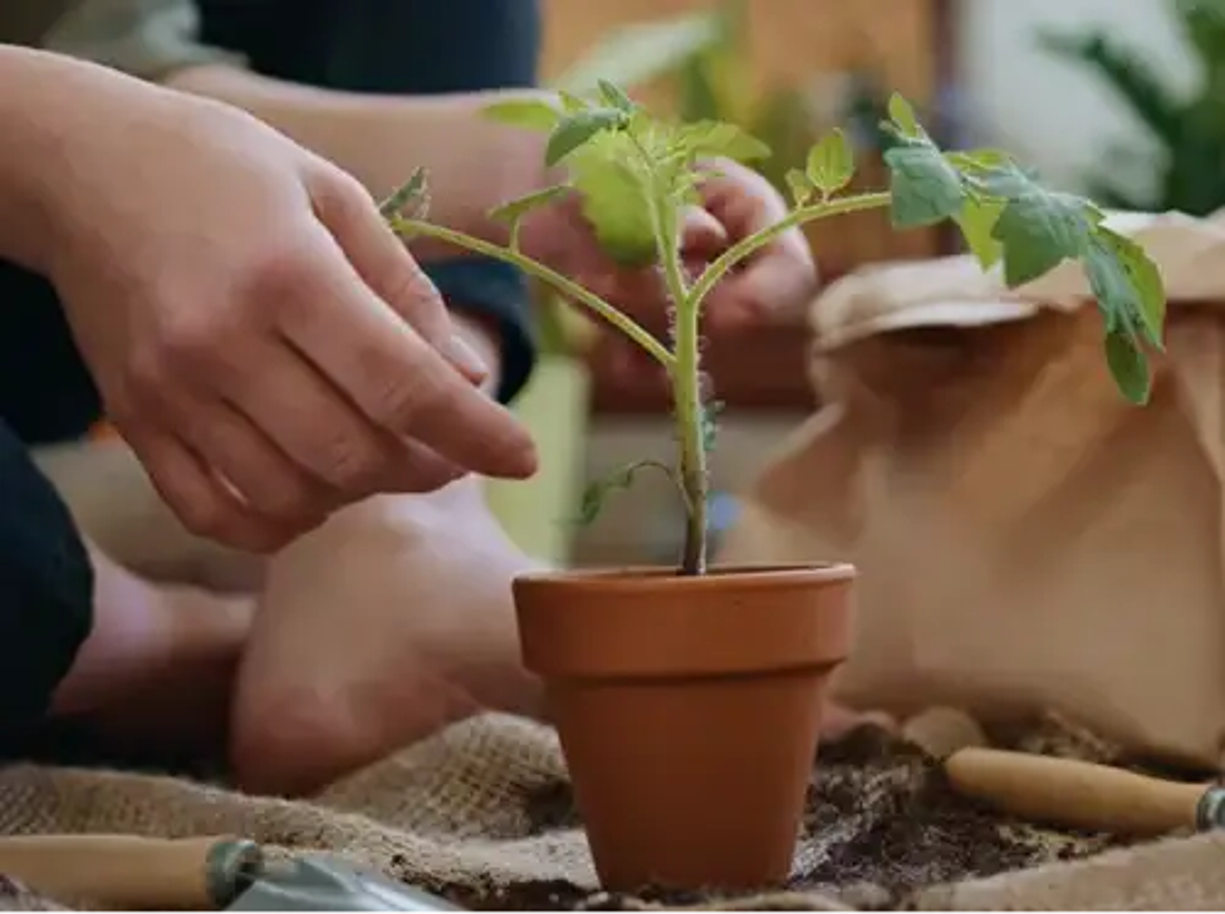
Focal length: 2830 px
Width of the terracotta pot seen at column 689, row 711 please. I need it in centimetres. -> 9.6 cm
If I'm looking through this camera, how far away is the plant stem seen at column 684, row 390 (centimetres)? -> 88.8 cm
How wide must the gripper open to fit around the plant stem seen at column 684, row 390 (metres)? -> 0.008 m
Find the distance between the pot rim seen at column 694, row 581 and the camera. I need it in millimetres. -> 844 mm
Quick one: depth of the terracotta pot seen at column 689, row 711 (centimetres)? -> 85.6 cm
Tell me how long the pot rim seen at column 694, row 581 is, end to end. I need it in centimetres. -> 10.4 cm
